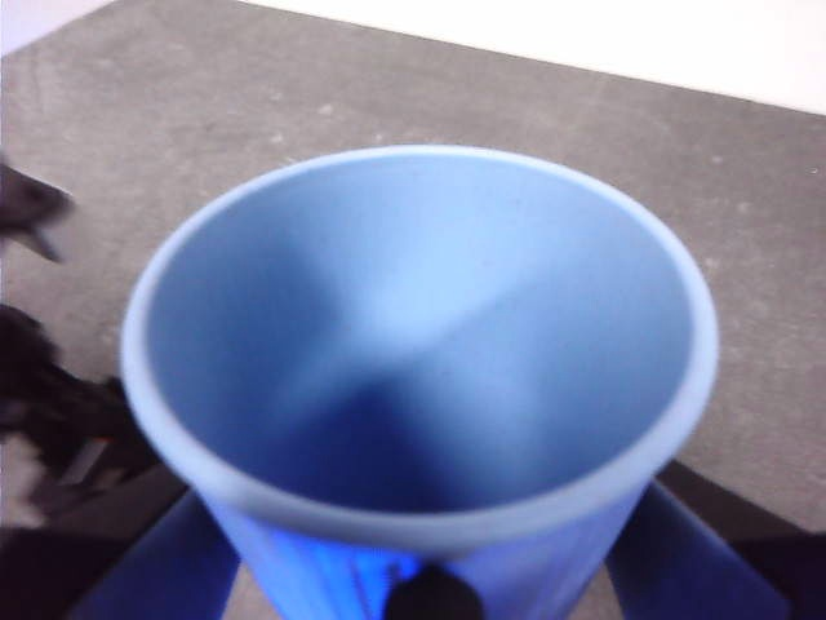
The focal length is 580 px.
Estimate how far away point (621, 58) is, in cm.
66.4
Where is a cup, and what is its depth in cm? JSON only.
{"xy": [411, 361], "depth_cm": 13.0}
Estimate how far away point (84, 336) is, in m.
0.426
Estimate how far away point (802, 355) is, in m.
0.405
